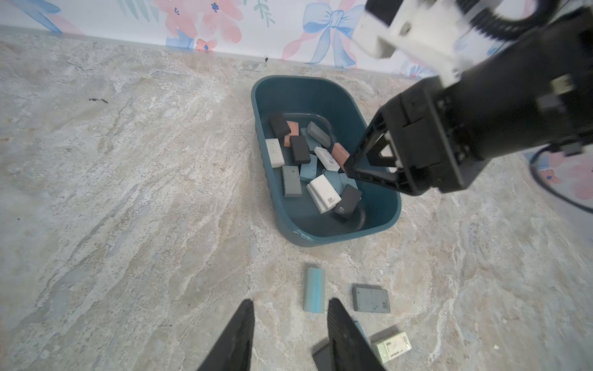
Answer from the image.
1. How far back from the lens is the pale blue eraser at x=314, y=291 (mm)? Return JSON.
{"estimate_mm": 239}
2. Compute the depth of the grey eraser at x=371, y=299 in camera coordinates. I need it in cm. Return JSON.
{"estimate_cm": 25.4}
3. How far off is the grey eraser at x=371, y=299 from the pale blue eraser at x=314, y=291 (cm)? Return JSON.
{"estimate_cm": 7.5}
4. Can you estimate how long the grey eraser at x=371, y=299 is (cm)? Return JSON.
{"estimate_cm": 4.8}
